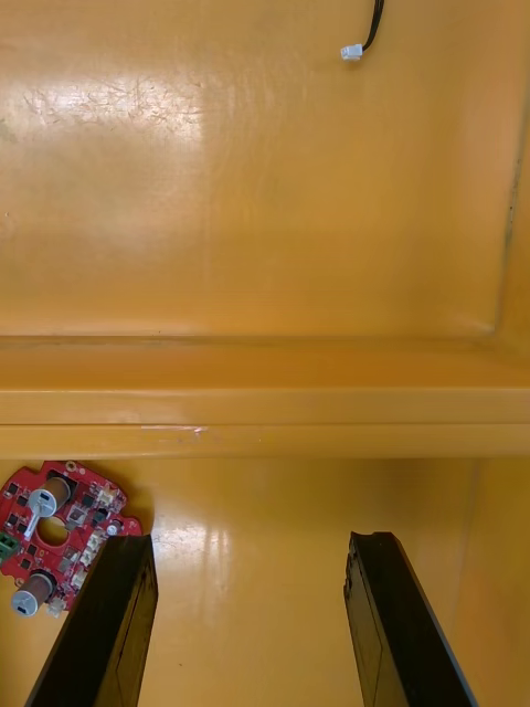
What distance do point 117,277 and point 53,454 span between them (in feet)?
0.30

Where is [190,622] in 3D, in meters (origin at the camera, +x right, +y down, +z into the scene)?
(-0.040, 0.177, 0.272)

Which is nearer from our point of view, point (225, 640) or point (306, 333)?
point (306, 333)

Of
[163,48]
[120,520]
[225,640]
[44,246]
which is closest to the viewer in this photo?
[163,48]

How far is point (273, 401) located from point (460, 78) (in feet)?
0.57

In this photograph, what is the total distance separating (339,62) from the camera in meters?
0.20

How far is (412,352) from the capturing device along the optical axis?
21.2 centimetres

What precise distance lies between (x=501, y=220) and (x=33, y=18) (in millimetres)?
238

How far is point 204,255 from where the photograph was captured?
0.22 meters

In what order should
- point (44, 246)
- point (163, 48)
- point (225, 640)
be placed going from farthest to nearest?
point (225, 640)
point (44, 246)
point (163, 48)

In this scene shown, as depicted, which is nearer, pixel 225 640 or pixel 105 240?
pixel 105 240

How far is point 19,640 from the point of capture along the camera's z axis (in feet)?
0.89

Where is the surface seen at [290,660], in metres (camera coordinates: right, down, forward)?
(0.024, 0.208, 0.282)

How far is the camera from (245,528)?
0.26 meters

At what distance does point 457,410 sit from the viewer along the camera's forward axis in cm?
17.2

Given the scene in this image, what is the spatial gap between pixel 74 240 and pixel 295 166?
0.11 meters

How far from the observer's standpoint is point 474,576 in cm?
25.3

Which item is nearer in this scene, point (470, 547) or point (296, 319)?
point (296, 319)

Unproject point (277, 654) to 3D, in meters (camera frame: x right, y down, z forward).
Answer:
(0.015, 0.203, 0.280)

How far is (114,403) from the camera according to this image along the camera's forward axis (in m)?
0.17

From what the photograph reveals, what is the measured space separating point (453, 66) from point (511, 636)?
28.2 cm

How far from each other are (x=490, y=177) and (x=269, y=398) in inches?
6.15

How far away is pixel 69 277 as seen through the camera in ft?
0.71
